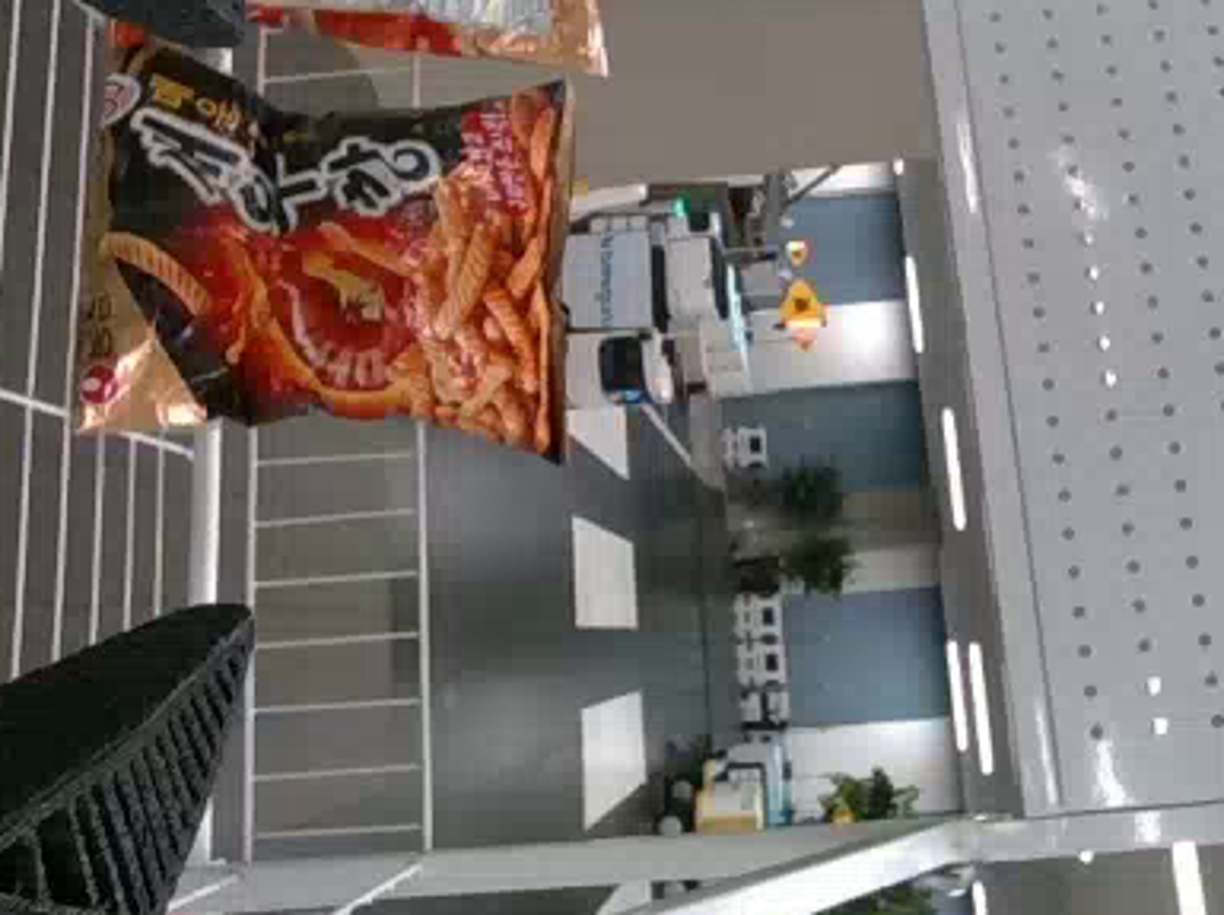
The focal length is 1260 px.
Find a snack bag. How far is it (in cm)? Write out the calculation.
Location: (351, 265)
Opposite edges: (86, 230), (556, 256)
Span in the image = √((556 - 86)² + (256 - 230)²) = 471 px
Actual span ≈ 18.3 cm
Distance = focal length × actual span / span in the image = 1260 × 18.3 / 471 = 49.0 cm
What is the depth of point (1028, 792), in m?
0.505
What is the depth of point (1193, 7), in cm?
59.2
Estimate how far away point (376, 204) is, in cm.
50.4
